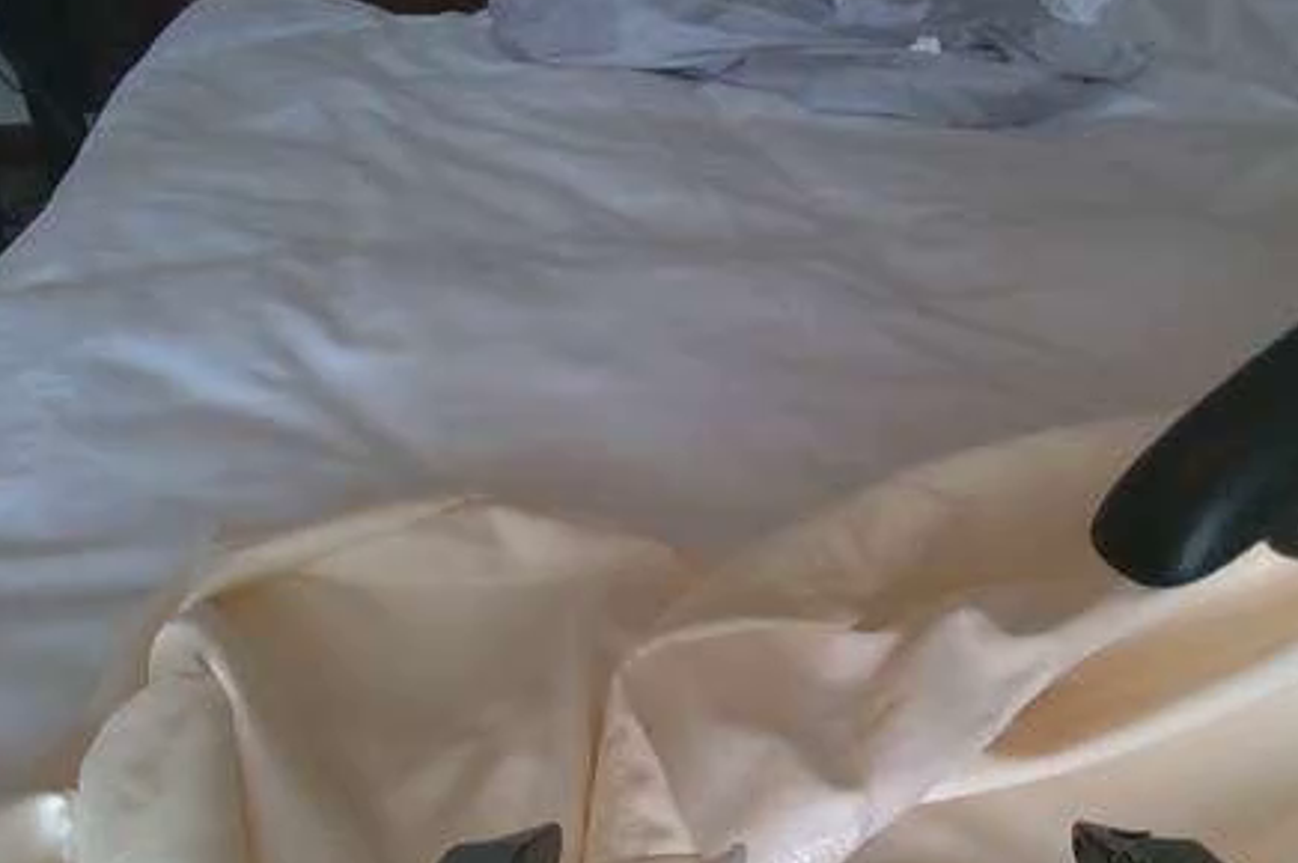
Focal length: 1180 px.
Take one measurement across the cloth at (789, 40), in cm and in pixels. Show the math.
Physical size ≈ 61.9 cm
Edges: (491, 14), (1135, 72)
Apparent size = √((1135 - 491)² + (72 - 14)²) = 647 px
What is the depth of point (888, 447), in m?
0.494
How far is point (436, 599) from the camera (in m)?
0.350
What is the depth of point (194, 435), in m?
0.475
